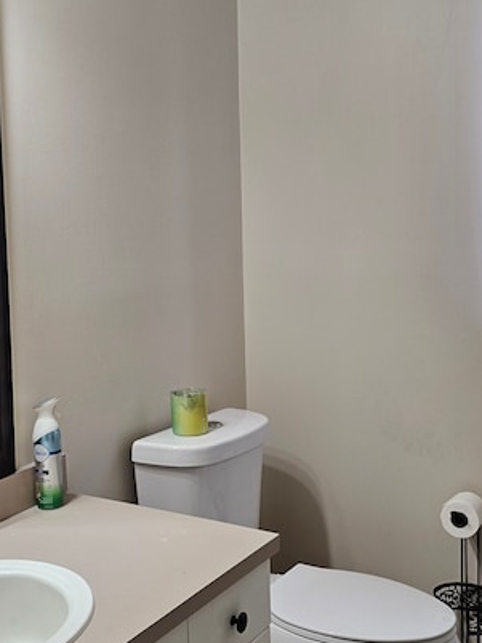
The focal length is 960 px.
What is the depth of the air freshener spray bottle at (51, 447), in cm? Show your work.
Endpoints: (47, 400), (52, 509)
True size ≈ 22.7 cm
Size in pixels = sqrt((52 - 47)^2 + (509 - 400)^2) = 109 px
Depth = focal length * true size / size in pixels = 960 * 22.7 / 109 = 199.9 cm
